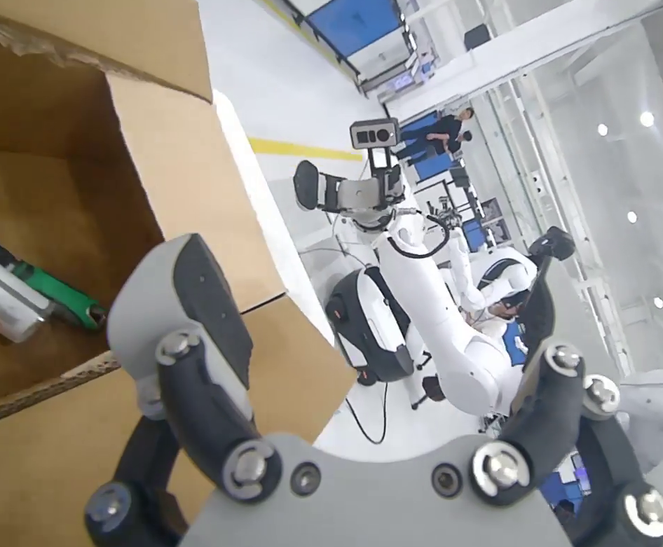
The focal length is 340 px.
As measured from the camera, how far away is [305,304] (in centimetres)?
73.4

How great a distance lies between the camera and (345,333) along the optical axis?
204.8 centimetres

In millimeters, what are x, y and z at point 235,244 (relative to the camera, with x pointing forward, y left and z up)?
(329, 90, 28)

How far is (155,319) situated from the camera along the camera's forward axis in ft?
0.282

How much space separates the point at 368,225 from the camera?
19.17 inches

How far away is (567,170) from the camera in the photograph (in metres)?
5.337

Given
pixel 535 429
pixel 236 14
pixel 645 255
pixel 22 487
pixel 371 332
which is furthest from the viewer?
pixel 645 255

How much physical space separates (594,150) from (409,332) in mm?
5603

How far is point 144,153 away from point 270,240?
0.428 metres

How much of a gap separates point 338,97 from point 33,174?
4.304 metres

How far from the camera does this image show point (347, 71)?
4865mm

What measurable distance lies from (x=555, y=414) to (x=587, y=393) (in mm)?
15

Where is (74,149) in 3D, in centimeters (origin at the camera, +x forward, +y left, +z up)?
(36.8, 27.3, 13.1)

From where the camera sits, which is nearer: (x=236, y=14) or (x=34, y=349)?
(x=34, y=349)

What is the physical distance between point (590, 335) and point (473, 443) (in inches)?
1.97

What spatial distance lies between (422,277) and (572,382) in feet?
1.594

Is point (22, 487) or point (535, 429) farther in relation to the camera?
point (22, 487)

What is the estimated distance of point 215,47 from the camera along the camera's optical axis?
6.787 ft

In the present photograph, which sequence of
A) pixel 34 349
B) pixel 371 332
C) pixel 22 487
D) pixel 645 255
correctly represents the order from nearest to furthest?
pixel 22 487
pixel 34 349
pixel 371 332
pixel 645 255

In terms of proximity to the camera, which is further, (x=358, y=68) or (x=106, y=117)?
(x=358, y=68)

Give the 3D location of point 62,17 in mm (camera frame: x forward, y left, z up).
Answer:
(238, 198, 186)

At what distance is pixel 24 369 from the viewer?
0.992 ft

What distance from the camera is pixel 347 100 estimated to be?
14.332 feet
